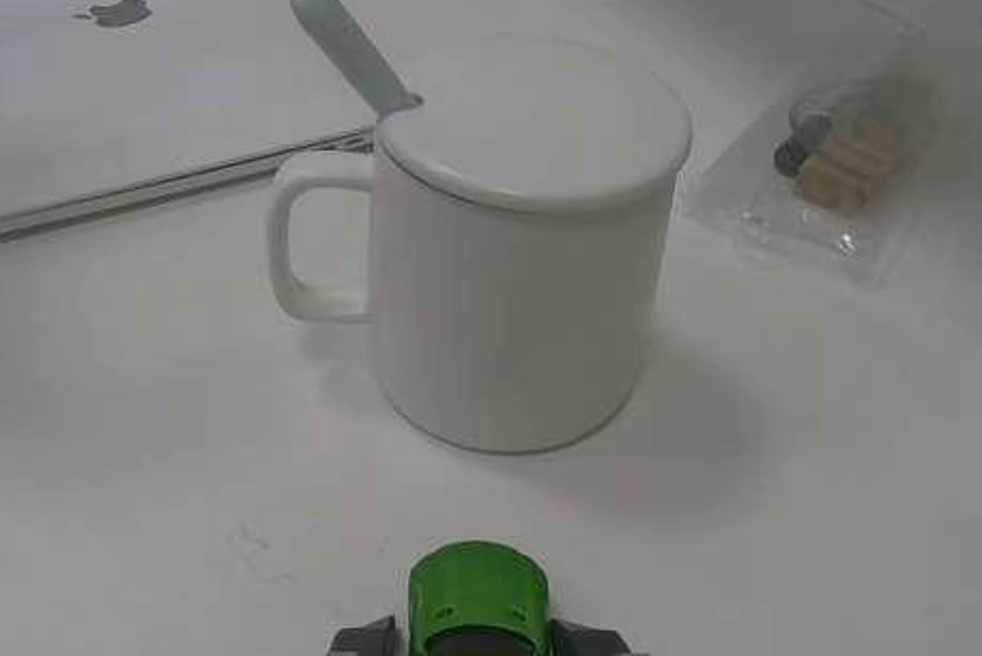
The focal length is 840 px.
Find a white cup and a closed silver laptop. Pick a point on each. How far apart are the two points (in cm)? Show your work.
White cup: pixel (503, 248), depth ≈ 21.2 cm
Closed silver laptop: pixel (112, 84), depth ≈ 39.2 cm
Difference across the image ≈ 20.8 cm
Depth difference = 39.2 − 21.2 = 18.0 cm
Distance = √(difference across the image² + depth difference²) = √(20.8² + 18.0²) = 27.5 cm
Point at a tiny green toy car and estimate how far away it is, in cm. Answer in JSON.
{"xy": [478, 639], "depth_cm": 20.3}
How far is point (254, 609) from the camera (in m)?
0.233
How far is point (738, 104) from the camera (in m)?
0.418
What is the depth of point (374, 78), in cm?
21.6
